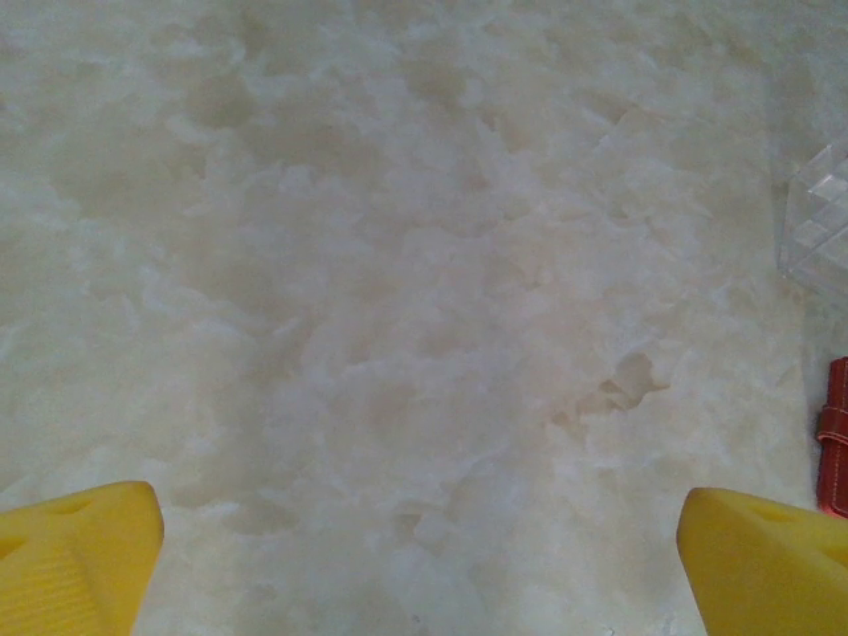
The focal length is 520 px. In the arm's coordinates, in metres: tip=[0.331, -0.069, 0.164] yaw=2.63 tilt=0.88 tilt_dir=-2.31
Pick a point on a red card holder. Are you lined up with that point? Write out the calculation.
Red card holder: pixel (835, 444)
Where the gripper would land, going straight down: (327, 527)
Error right in the image: about 0.293 m
Error up in the image: about 0.049 m
Image right, in the arm's axes = (cos(yaw), sin(yaw)) = (cos(2.63), sin(2.63)) = (-0.872, 0.490)
Image up, in the arm's axes = (-sin(yaw), cos(yaw)) = (-0.490, -0.872)
Move = error right * image right + error up * image up = 0.293 * (-0.872, 0.490) + 0.049 * (-0.490, -0.872) = (-0.280, 0.101) m
New position = tip + move = (0.331, -0.069) + (-0.280, 0.101) = (0.051, 0.032) m
Distance to move = sqrt((-0.280)^2 + 0.101^2) = 0.298 m
Lined up (within 0.02 m)? 0.298 >= 0.02, so no
